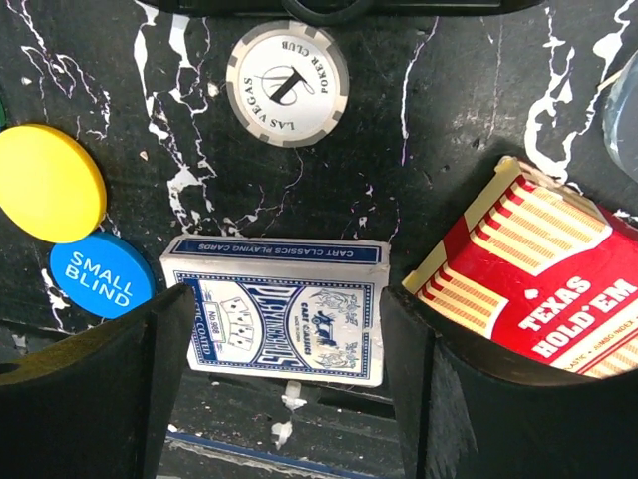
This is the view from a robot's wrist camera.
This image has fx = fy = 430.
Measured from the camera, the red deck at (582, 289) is 148 millimetres away.
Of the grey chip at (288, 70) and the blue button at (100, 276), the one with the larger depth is the blue button.
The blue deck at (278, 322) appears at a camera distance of 179 millimetres.
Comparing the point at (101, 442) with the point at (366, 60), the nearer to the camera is the point at (101, 442).
